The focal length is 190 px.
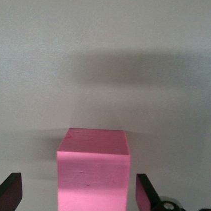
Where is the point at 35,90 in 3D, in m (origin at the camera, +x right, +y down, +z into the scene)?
(-0.074, -0.016, 0.200)

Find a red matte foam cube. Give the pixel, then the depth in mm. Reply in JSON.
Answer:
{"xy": [93, 177], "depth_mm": 158}

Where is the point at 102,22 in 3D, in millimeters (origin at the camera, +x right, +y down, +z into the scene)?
(-3, -80, 188)

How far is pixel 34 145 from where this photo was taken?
0.697ft

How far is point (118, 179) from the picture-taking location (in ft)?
0.521

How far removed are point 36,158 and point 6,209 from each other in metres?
0.099

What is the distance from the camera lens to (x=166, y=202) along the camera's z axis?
0.110 meters

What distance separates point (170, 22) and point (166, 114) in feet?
0.294

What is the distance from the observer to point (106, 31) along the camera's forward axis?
190 mm

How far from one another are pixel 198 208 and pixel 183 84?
14.9cm

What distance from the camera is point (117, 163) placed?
0.512 ft

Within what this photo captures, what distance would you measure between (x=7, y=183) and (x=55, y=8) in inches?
6.24

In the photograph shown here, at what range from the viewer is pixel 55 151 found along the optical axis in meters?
0.215

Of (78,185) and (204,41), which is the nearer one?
(78,185)

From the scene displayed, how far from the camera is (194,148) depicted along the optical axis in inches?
8.52

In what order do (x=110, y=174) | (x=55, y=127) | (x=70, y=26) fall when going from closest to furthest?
(x=110, y=174) → (x=70, y=26) → (x=55, y=127)

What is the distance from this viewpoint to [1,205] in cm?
11.1

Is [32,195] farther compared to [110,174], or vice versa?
[32,195]
